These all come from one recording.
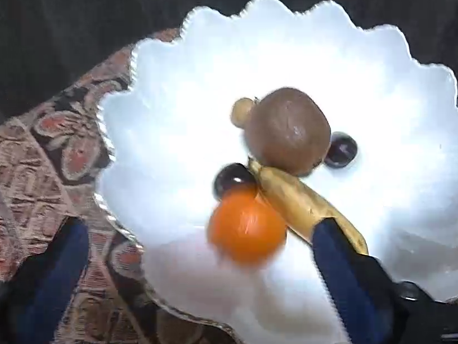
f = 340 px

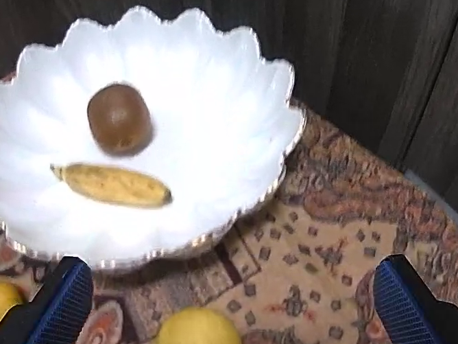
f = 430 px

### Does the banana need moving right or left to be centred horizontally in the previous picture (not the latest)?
Left.

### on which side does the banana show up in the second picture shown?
Left.

